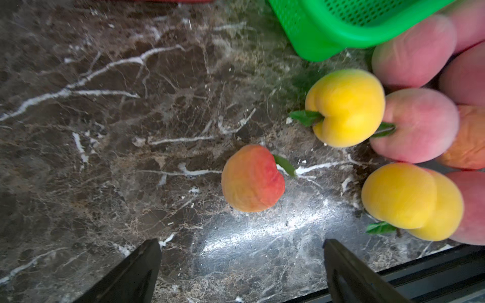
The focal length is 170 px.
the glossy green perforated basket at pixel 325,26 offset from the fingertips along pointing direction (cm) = 11.2
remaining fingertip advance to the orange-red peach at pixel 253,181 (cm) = 7.4
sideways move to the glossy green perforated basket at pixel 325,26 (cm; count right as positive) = +7.3
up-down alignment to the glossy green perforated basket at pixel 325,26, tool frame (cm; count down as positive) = -11.1
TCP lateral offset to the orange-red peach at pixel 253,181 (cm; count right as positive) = +1.2
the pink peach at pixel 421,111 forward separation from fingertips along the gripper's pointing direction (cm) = 11.1
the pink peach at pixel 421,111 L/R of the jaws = right
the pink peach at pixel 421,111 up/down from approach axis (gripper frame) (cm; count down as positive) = -4.2
